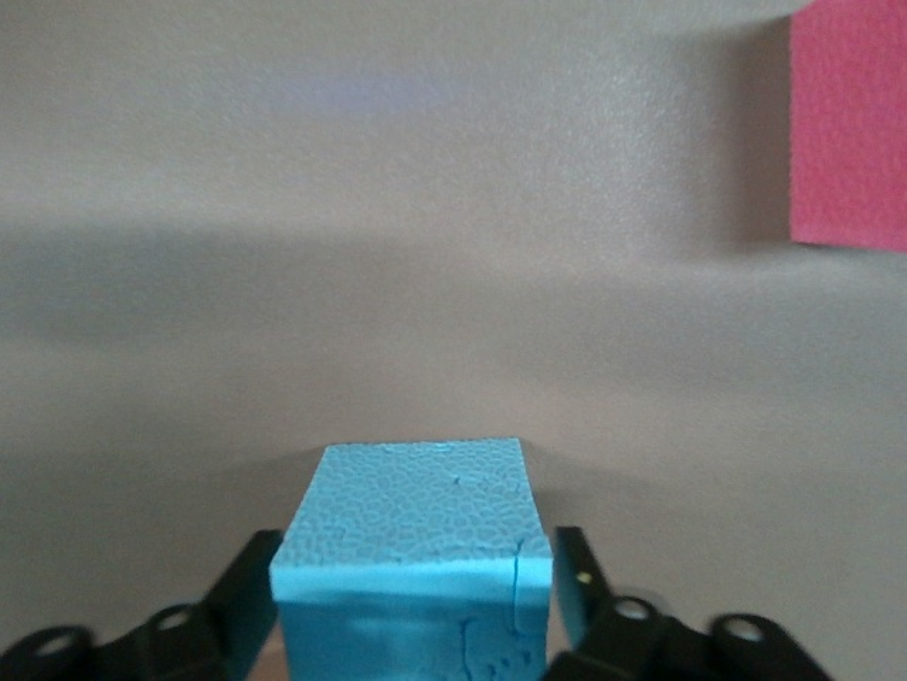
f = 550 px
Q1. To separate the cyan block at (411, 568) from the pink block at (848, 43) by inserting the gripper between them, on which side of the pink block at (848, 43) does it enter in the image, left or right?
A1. left

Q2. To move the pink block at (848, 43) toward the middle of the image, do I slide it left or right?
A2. left

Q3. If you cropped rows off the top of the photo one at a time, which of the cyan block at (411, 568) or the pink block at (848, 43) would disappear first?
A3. the pink block

